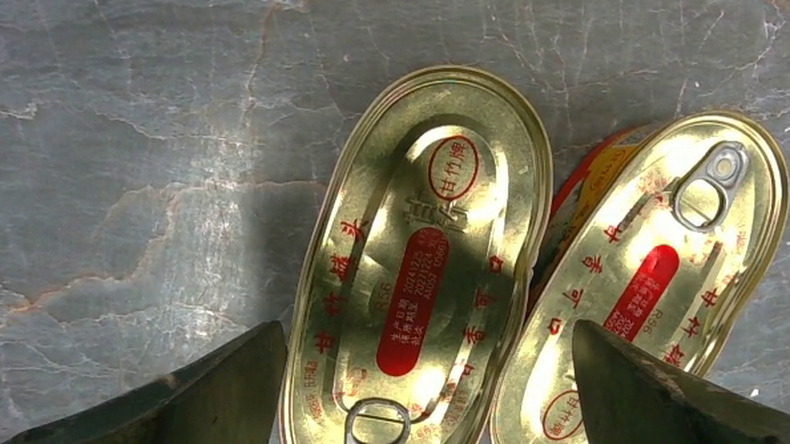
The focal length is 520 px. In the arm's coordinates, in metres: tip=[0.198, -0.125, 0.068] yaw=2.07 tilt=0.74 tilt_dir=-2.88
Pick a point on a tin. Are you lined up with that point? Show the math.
Tin: pixel (408, 310)
Where the gripper would land if lowered straight down: (415, 318)
Error right in the image ≈ -0.002 m
Error up in the image ≈ 0.002 m
Image right, in the arm's axes = (cos(yaw), sin(yaw)) = (cos(2.07), sin(2.07)) = (-0.479, 0.878)
Image up, in the arm's axes = (-sin(yaw), cos(yaw)) = (-0.878, -0.479)
Move = error right * image right + error up * image up = -0.002 * (-0.479, 0.878) + 0.002 * (-0.878, -0.479) = (-0.001, -0.003) m
Goal = tip + move = (0.198, -0.125) + (-0.001, -0.003) = (0.197, -0.128) m
Distance to move = sqrt((-0.001)^2 + (-0.003)^2) = 0.003 m
Lined up (within 0.02 m)? 0.003 < 0.02, so yes
